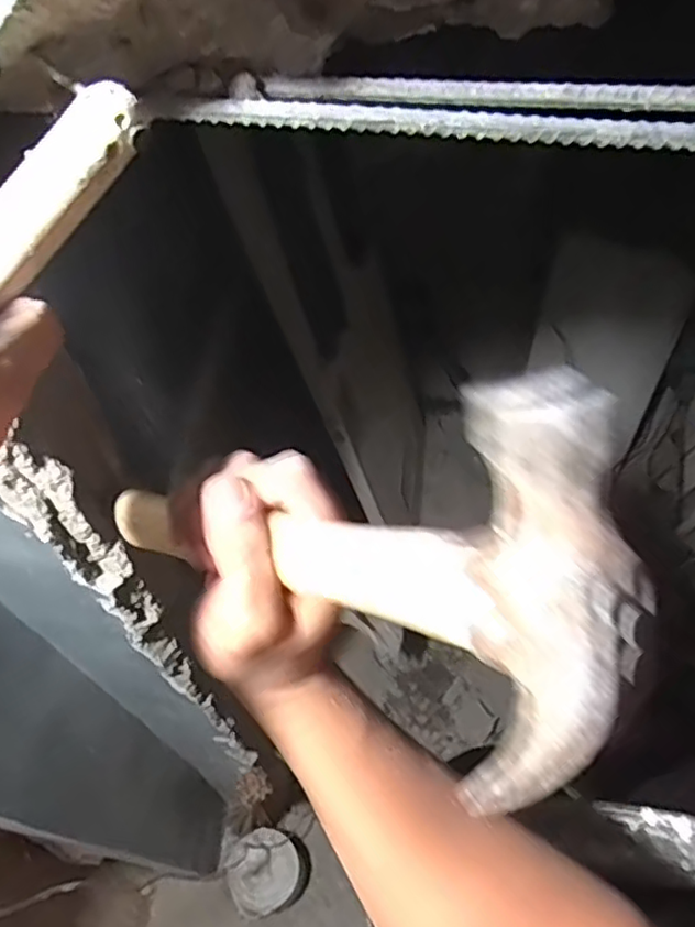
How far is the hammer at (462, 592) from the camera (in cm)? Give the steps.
Opposite edges: (277, 513), (477, 814)
Real size across the line of sight ≈ 15.2 cm
Size in the image = sqrt((477 - 277)^2 + (814 - 513)^2) = 361 px
Focal length ≈ 700 px
Depth = focal length * real size / size in the image = 700 * 15.2 / 361 = 29.5 cm
